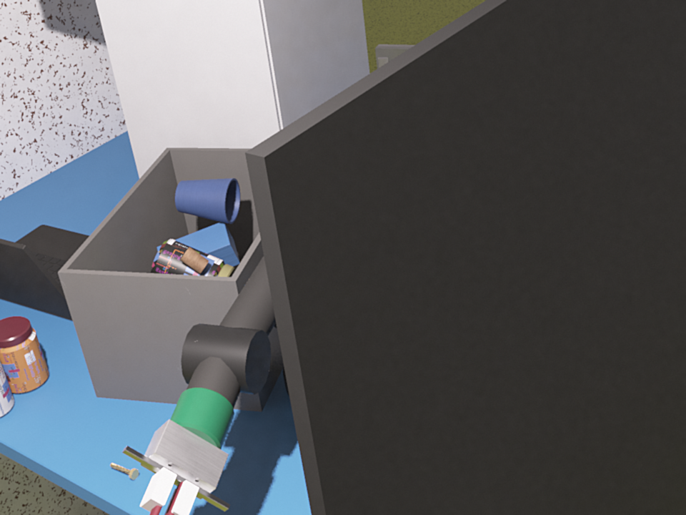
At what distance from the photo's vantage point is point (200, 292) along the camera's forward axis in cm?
135.1

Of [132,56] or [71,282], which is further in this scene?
[132,56]

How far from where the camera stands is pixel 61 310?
65.87 inches

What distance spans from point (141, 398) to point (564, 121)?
717mm

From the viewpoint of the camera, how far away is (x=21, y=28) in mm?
2051

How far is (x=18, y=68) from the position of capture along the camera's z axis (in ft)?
6.782

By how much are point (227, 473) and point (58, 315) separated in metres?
0.518

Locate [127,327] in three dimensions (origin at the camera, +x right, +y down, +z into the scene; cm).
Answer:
(-29.8, 9.7, 141.9)

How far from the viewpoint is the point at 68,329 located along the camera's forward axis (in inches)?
65.88

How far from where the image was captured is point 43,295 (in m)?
1.658

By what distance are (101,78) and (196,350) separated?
1.225m

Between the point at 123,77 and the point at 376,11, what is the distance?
4.152m

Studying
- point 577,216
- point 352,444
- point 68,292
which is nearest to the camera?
point 352,444

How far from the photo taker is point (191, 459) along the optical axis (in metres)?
1.091

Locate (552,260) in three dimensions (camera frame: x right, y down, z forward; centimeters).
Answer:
(26.5, 0.3, 129.2)

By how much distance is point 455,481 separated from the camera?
3.993ft

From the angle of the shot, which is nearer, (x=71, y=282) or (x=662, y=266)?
(x=71, y=282)
